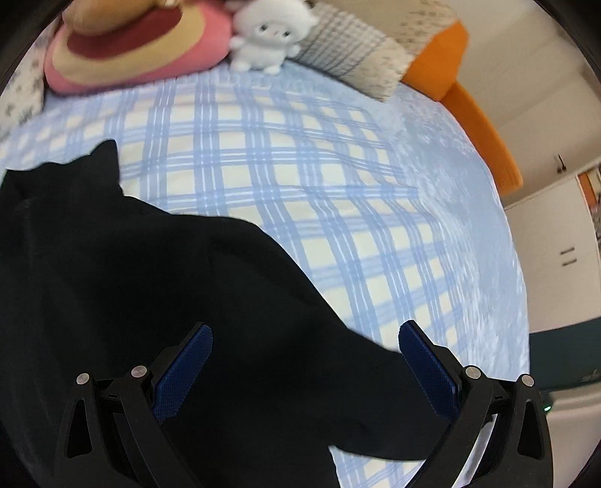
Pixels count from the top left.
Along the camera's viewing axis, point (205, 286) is 183 mm out.
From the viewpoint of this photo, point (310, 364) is 198 mm away.
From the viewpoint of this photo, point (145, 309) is 155 mm away.
